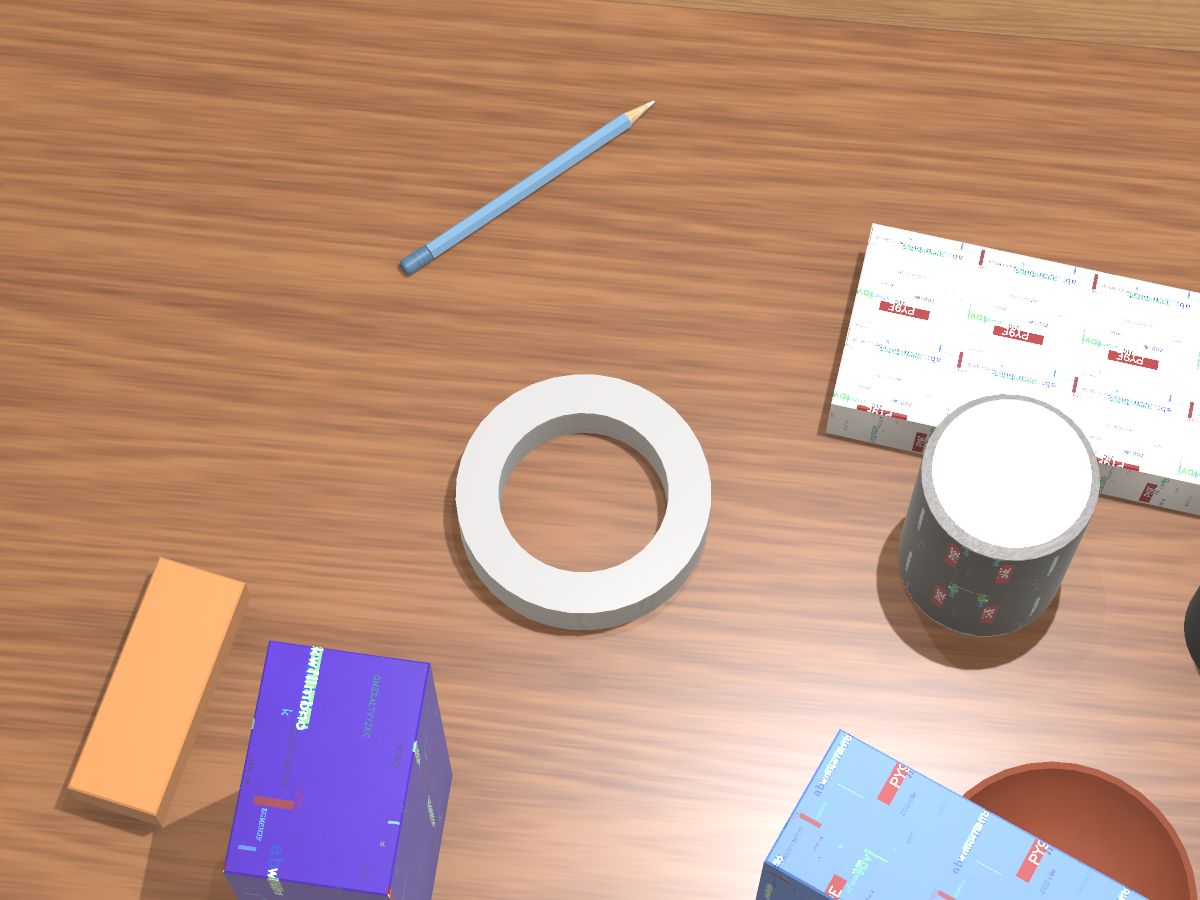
Operator: Tell me the distance from the viewpoint to the can located at (997,514). Measure in meters.
Robot: 1.16 metres
Operator: depth of the pencil located at (520,190)
Measure in meters.
Robot: 1.33 metres
Operator: distance from camera to the block located at (159,691)? Measure in meters.
Robot: 1.22 metres
